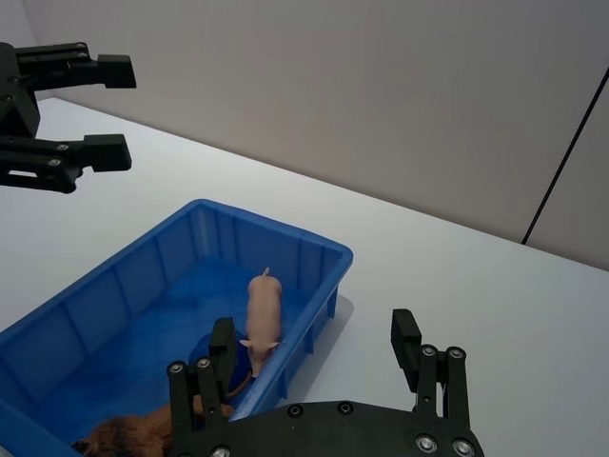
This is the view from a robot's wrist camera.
Looking through the camera, the pig at x=262, y=308 is about 29 centimeters away.
The camera is separated from the spot at pixel x=232, y=114 by 60 centimeters.
The spot at pixel x=264, y=230 lies at roughly 36 centimeters from the camera.
Going straight from the pig at x=262, y=308 to the spot at pixel x=110, y=121 covers 61 centimeters.
The estimated distance from the spot at pixel x=31, y=402 to the spot at pixel x=232, y=114 is 46 centimeters.
